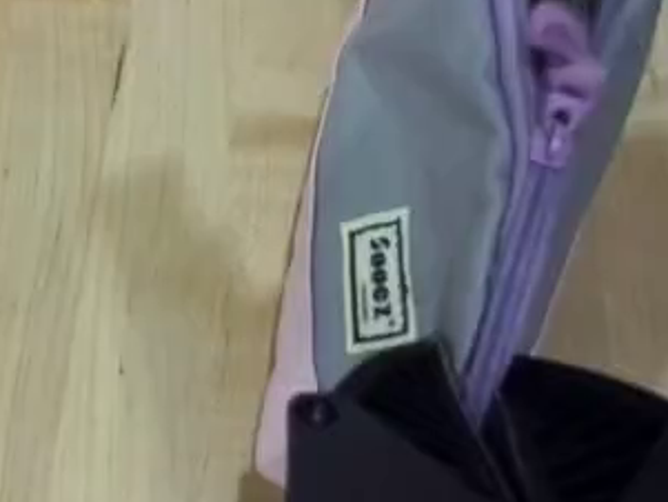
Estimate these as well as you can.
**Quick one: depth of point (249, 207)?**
0.292 meters

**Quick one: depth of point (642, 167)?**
0.321 meters

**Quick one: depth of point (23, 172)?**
0.288 meters

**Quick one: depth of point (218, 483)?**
0.249 meters

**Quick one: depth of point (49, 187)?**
0.286 meters

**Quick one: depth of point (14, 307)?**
0.265 meters

